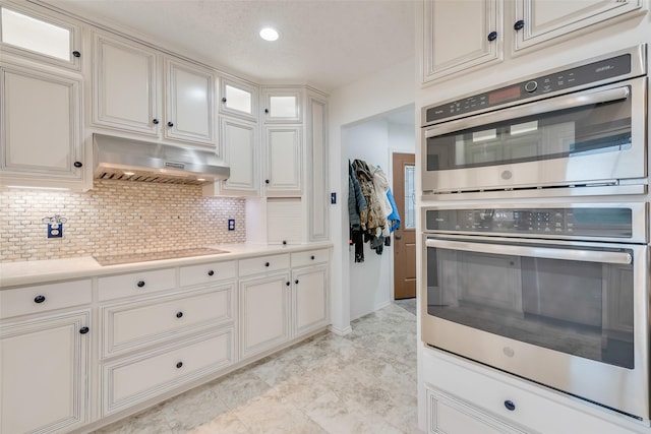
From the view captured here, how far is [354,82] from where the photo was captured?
279 centimetres

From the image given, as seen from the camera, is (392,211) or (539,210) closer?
(539,210)

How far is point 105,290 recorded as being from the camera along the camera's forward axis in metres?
1.63

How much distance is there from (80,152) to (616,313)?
273 centimetres

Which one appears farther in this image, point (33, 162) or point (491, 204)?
point (33, 162)

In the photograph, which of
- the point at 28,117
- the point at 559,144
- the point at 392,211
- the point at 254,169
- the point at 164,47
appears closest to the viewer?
the point at 559,144

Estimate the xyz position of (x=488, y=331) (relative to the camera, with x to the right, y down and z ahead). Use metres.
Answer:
(0.71, 0.50, 1.22)

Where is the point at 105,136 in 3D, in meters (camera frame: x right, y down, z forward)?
(-1.42, -0.52, 1.83)

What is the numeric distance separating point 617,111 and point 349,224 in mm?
2277

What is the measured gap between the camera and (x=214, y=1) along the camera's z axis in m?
1.71

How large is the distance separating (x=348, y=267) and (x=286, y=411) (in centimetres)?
149

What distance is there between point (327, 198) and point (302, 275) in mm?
853

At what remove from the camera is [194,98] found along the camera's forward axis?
90.3 inches

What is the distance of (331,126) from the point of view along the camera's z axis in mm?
3012

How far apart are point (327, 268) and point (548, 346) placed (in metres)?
2.06

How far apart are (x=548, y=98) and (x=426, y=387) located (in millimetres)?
1405

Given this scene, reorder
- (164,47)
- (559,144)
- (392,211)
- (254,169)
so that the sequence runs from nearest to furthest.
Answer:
(559,144) → (164,47) → (254,169) → (392,211)

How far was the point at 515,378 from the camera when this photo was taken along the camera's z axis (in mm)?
1157

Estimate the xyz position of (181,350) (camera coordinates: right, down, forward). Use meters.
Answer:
(-0.98, 0.91, 1.93)

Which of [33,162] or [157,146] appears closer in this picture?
[33,162]

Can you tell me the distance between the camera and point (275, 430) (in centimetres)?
164

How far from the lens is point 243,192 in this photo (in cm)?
262

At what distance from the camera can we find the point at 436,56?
1.41 metres
